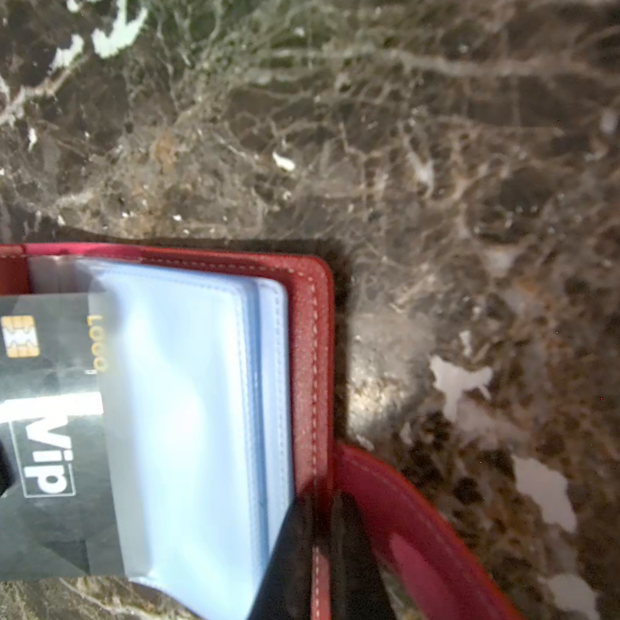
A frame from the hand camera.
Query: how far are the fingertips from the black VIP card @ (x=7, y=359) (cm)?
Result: 9.2
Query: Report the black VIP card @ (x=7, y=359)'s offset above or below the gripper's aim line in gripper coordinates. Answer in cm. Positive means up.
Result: 2.3
